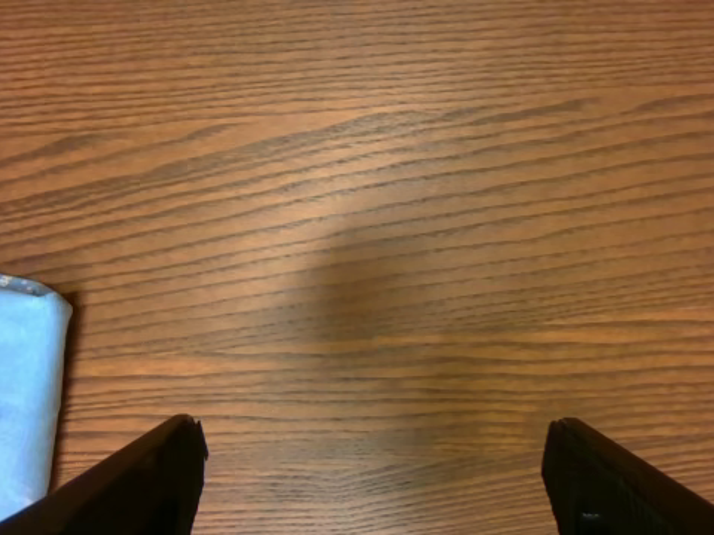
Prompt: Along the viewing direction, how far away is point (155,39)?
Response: Looks like 25 cm.

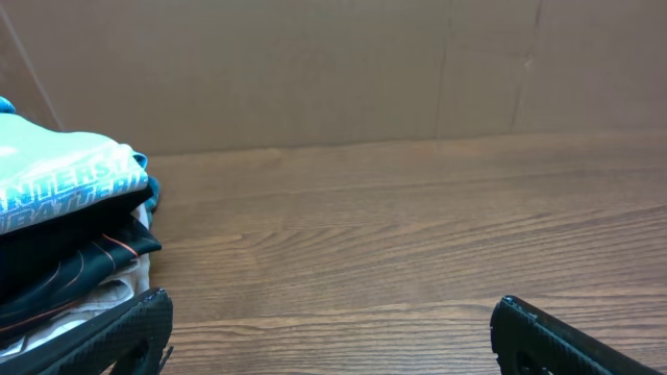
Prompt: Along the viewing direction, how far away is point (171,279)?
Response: Looks like 34 cm.

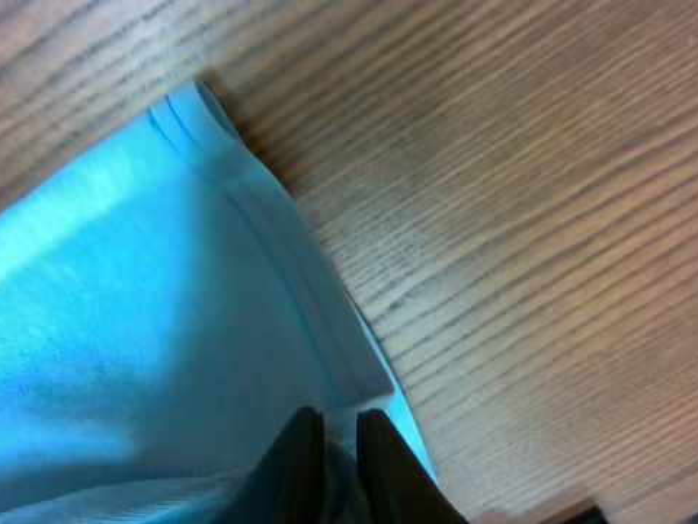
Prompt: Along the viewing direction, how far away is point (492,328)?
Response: Looks like 20 cm.

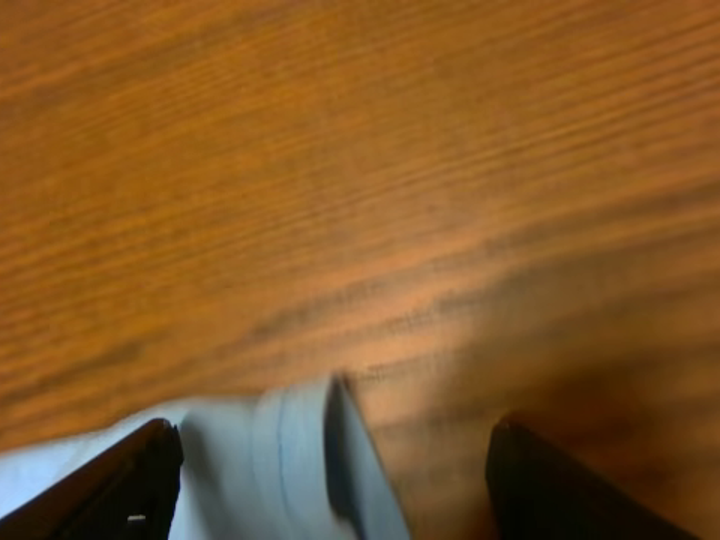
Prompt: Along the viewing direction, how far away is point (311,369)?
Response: Looks like 11 cm.

